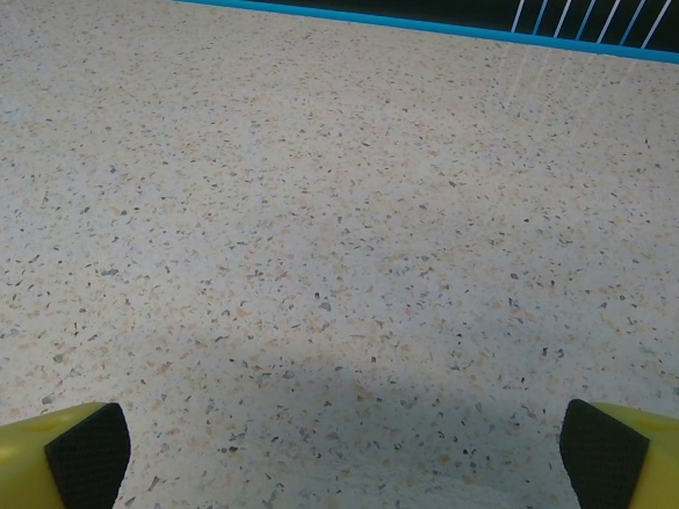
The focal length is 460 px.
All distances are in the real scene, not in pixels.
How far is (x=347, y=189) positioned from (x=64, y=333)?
0.151 metres

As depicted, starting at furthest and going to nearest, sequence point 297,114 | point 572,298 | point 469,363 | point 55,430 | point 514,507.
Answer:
point 297,114
point 572,298
point 469,363
point 514,507
point 55,430

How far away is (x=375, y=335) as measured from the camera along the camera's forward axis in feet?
0.632

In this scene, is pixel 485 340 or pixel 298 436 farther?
pixel 485 340

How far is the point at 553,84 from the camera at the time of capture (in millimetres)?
329

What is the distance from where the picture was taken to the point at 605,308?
205 millimetres

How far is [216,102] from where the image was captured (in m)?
0.299

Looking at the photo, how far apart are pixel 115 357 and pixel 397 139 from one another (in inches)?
7.68

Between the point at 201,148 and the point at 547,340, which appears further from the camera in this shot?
the point at 201,148

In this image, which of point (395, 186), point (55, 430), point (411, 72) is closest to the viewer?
point (55, 430)

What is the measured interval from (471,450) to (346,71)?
0.266 meters

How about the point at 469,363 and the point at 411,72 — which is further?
the point at 411,72

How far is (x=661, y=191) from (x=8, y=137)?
1.260 ft

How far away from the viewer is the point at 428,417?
0.562 feet

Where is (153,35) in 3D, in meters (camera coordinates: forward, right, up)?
(0.355, -0.146, 0.173)

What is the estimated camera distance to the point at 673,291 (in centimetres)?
21.3

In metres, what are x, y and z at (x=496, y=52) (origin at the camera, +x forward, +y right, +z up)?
(0.356, 0.123, 0.159)

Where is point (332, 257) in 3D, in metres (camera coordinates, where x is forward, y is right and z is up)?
(0.219, -0.003, -0.002)

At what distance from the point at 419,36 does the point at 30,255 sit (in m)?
0.318

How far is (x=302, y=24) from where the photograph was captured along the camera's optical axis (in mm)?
376

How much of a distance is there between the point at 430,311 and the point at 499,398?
0.150 feet

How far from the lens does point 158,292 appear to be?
0.203 m

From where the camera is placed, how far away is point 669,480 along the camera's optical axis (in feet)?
0.209
